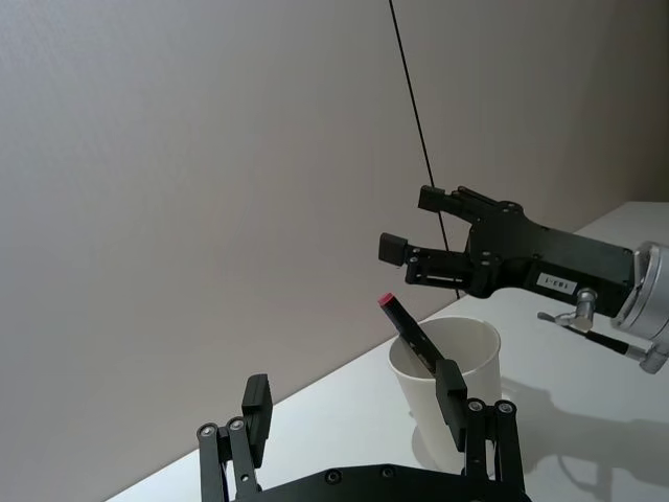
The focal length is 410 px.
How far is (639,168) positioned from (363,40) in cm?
62.5

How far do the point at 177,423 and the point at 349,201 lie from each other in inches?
12.83

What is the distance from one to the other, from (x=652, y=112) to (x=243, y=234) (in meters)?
0.798

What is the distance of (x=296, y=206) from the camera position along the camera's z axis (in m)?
0.488

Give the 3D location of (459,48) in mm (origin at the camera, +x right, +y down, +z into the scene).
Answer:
(167, -268, 558)

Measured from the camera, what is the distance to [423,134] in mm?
556

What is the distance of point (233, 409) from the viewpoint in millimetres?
486

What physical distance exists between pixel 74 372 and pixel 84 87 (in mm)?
274

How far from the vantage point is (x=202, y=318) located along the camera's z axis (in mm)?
455

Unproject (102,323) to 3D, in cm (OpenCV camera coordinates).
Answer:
(-23.5, 7.9, 40.9)

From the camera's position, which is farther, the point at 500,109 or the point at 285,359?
the point at 500,109

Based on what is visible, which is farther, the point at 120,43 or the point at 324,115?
the point at 324,115

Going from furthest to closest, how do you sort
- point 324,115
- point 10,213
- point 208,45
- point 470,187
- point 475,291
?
point 470,187
point 324,115
point 208,45
point 10,213
point 475,291

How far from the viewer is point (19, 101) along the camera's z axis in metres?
0.354

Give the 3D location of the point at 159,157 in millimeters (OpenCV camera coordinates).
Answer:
(-179, -88, 413)

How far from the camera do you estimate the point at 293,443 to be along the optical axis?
431mm

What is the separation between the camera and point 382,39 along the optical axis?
0.507m

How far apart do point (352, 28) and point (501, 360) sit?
0.424 m

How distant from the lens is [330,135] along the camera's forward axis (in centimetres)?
49.5

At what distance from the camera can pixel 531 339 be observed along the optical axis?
48.6 cm

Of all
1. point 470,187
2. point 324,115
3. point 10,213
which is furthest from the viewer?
point 470,187

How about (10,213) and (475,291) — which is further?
(10,213)

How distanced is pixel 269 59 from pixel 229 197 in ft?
0.517
